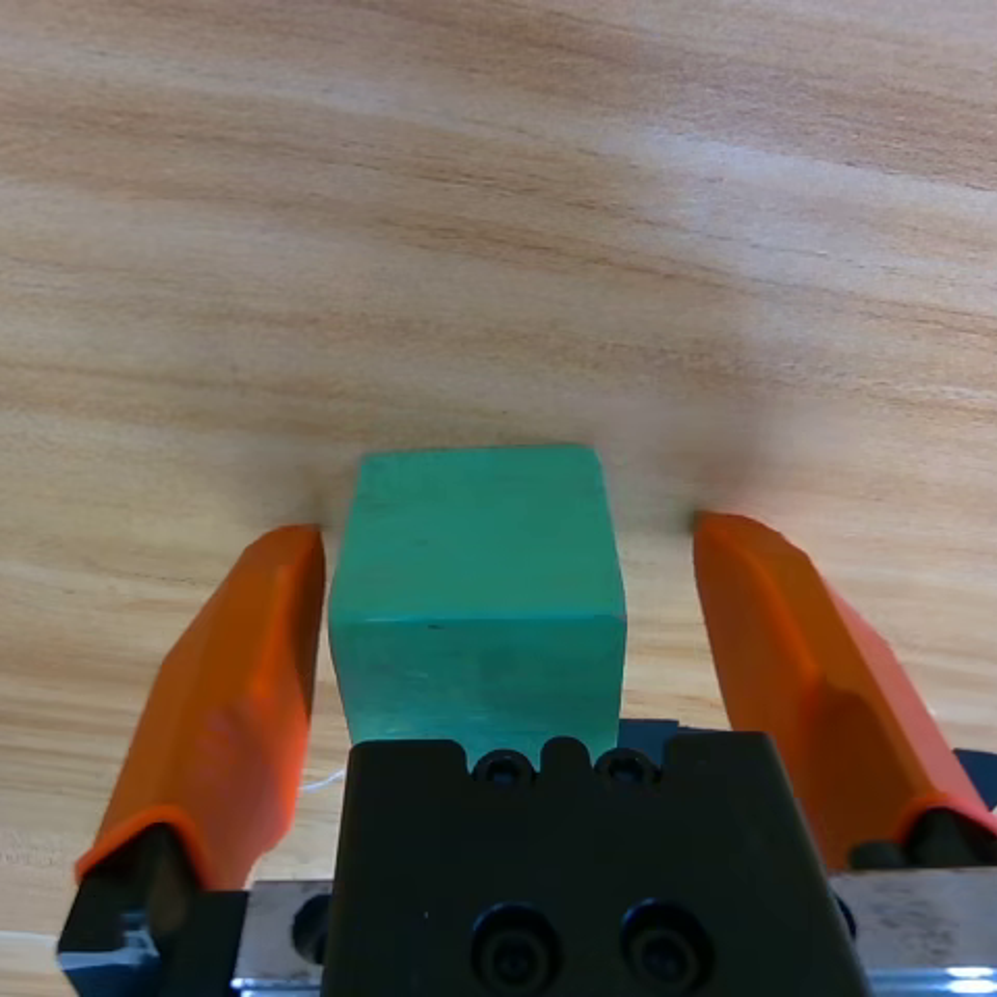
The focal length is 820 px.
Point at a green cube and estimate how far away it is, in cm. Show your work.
Position in the image: (476, 613)
Edges: (331, 605), (624, 605)
Size in the image = 624 - 331 = 293 px
True size: about 3.9 cm
Depth = focal length * true size / size in the image = 820 * 3.9 / 293 = 10.9 cm
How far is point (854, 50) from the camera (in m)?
0.10
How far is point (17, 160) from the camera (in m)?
0.12
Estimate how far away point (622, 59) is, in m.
0.10
